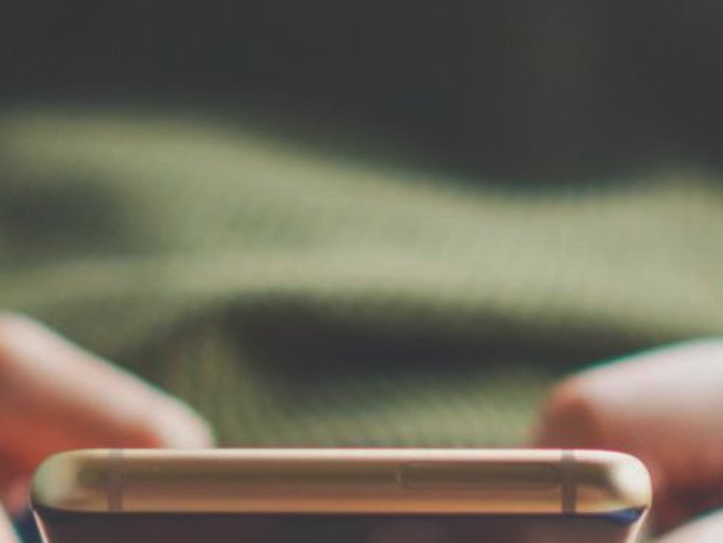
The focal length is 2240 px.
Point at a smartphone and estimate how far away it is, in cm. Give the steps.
Position in the image: (326, 528)
Edges: (43, 540), (644, 512)
Apparent size = √((644 - 43)² + (540 - 512)²) = 602 px
Physical size ≈ 6.6 cm
Depth = focal length × physical size / apparent size = 2240 × 6.6 / 602 = 24.6 cm
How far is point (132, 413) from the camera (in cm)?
31.5
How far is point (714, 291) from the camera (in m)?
0.403
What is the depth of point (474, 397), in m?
0.379
